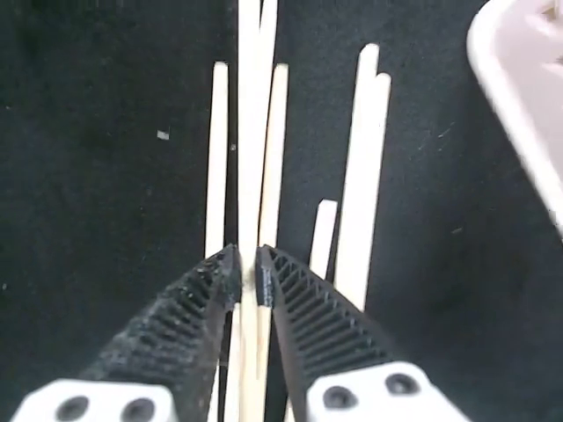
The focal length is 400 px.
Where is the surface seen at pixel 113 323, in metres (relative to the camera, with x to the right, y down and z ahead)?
(-0.057, 0.041, 0.139)

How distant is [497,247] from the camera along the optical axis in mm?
155

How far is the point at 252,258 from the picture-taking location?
0.14 m

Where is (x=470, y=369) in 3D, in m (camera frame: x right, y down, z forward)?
(0.076, 0.064, 0.156)

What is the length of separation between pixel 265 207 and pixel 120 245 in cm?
5.1

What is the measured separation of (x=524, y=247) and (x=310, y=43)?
0.11 meters

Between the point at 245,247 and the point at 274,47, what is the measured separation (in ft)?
0.23

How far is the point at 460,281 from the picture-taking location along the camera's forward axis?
0.15 m

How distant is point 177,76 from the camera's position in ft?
0.45

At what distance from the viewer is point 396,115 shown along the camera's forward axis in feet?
0.48

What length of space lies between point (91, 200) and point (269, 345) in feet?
0.26

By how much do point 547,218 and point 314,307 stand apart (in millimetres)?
114

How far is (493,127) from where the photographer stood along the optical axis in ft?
0.50

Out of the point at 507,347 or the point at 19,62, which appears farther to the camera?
the point at 507,347

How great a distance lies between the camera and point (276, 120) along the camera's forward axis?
0.462 feet

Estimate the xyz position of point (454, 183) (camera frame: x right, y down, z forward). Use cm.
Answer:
(6.7, -0.9, 15.1)

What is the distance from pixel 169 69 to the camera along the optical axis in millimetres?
136

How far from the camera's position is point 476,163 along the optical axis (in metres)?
0.15
